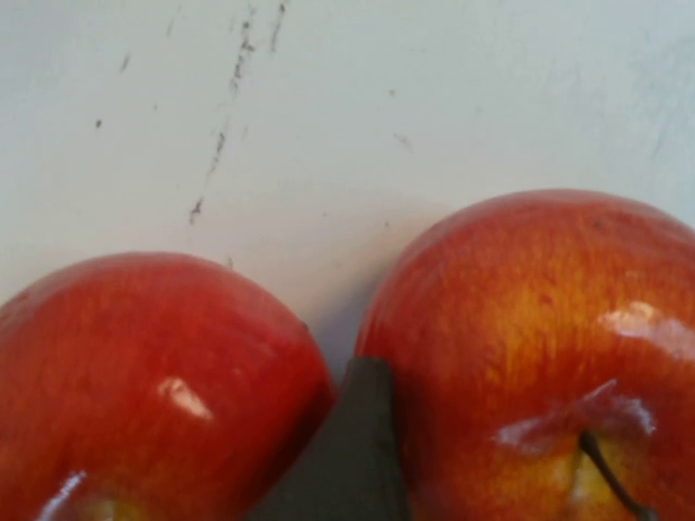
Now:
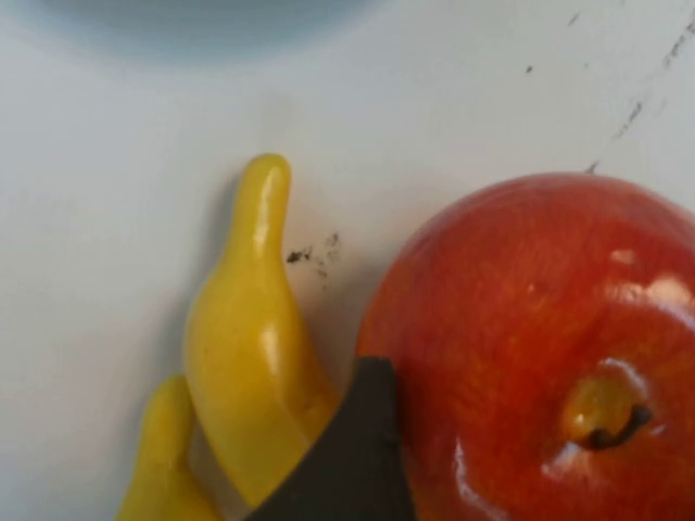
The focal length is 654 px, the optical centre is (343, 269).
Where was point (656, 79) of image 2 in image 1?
[229, 106]
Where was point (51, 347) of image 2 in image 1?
out of view
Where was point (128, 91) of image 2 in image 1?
out of view
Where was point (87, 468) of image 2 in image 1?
out of view
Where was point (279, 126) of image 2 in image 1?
out of view
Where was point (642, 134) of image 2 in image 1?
[234, 163]
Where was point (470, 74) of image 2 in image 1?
[42, 139]
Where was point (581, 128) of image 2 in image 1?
[174, 170]
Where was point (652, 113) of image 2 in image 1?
[236, 141]
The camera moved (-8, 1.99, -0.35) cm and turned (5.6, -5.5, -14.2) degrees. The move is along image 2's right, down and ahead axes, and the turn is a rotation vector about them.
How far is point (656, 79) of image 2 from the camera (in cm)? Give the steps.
In image 1: (229, 106)
Lens distortion: small
Without the rotation = (229, 106) rotated by (-5.6, 5.5, 14.2) degrees = (328, 159)
Disparity in x = 328 - 656 = -328 px
Pixels from centre = 328 - 343 = -15 px
Depth = (focal length * move right - pixels from centre * move ahead) / disparity = (654 * (-8) - (-15) * (-0.35)) / (-328) = (-5232 - 5.25) / (-328) = -5237.25 / (-328) = 16.0 cm
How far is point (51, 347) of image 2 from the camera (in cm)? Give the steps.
In image 1: out of view, so can't triangulate
Depth by eye ~ 19.6 cm
